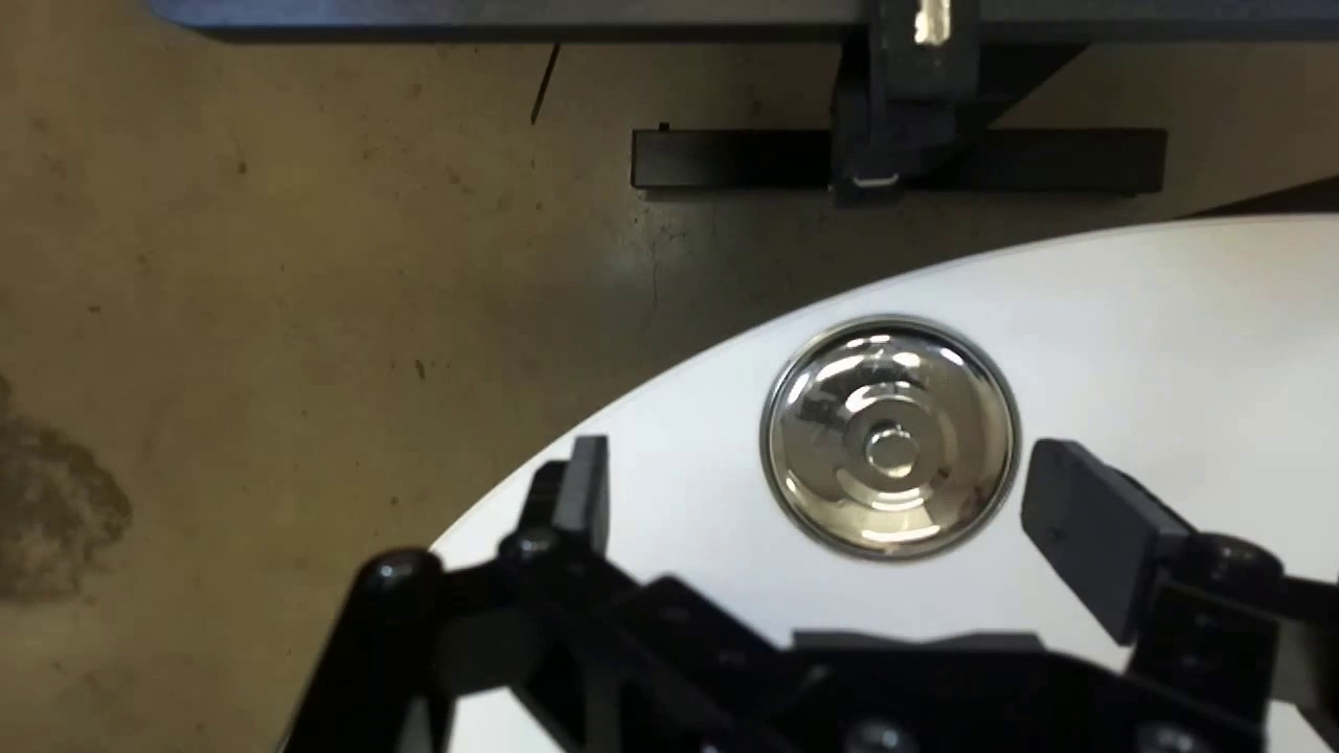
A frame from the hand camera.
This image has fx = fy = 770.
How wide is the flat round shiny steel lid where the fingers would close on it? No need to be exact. It measures about 9 centimetres.
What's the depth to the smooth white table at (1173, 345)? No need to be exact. Maybe 27 centimetres.
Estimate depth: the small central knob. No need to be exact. I'd say 28 centimetres.
